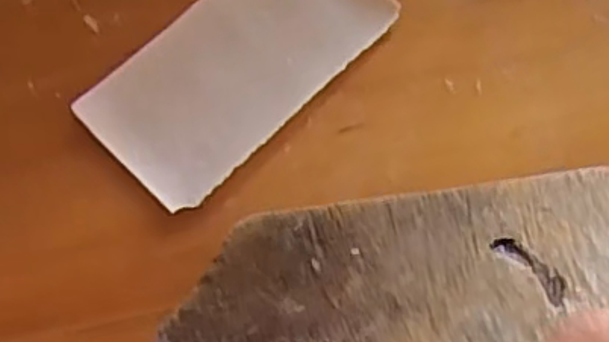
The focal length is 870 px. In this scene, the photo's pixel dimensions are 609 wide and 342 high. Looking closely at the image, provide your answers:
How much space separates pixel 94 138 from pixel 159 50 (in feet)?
0.12

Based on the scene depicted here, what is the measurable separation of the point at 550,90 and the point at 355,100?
62mm

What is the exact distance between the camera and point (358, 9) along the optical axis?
11.08 inches

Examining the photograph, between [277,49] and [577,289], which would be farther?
[277,49]

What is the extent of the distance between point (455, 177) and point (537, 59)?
49mm

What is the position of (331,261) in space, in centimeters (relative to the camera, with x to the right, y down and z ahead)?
(0.7, 2.5, 24.3)

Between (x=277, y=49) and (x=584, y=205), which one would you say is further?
(x=277, y=49)

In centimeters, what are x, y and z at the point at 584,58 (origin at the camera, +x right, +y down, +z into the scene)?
(8.9, -3.6, 28.3)

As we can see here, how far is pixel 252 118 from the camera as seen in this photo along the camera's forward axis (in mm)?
269

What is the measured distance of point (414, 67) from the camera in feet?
0.91

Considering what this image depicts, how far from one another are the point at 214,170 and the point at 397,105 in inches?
2.39

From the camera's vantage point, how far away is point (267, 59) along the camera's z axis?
278mm

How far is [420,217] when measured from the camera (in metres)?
0.25

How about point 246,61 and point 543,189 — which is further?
point 246,61

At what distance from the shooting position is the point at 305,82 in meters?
0.27

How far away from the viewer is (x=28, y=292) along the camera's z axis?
254 mm

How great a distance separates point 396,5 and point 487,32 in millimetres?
30

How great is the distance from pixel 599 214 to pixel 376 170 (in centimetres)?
6.4

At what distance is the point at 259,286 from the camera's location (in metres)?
0.24

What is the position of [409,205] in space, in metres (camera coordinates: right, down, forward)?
(0.030, 0.010, 0.248)

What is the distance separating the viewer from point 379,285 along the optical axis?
24.1 centimetres
